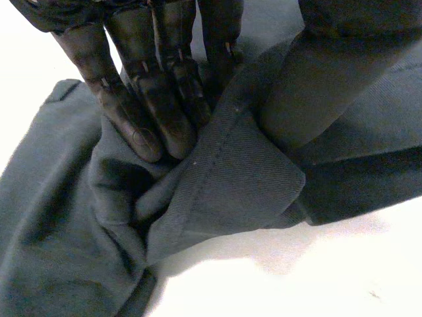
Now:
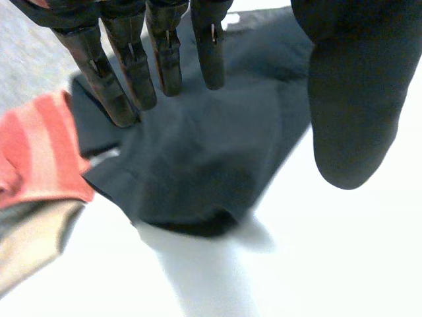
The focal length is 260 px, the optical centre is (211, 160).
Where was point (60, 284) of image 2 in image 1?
out of view
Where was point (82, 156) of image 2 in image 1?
out of view
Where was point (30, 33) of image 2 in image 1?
out of view
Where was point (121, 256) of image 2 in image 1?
out of view
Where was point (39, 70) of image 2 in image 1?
out of view
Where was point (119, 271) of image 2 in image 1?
out of view
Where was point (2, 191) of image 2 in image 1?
out of view
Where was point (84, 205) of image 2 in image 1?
out of view
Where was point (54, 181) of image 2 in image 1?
out of view
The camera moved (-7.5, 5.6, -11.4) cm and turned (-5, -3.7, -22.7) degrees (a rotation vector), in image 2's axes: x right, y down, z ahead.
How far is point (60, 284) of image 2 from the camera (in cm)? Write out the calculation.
In image 1: out of view, so can't triangulate
Estimated depth ≈ 23.2 cm
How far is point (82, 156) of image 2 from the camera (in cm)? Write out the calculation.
In image 1: out of view, so can't triangulate
Estimated depth ≈ 36.6 cm
